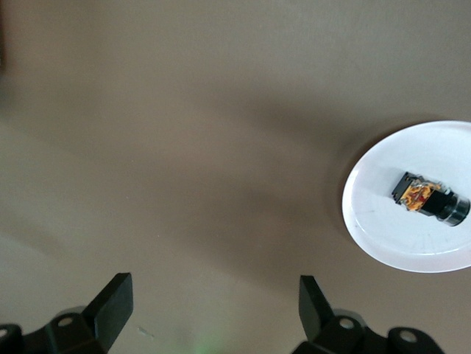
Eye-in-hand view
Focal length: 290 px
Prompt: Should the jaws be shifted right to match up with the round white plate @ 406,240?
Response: Yes

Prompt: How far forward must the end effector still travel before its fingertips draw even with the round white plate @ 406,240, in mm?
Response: ~177 millimetres

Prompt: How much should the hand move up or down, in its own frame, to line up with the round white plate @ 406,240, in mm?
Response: 37 millimetres down

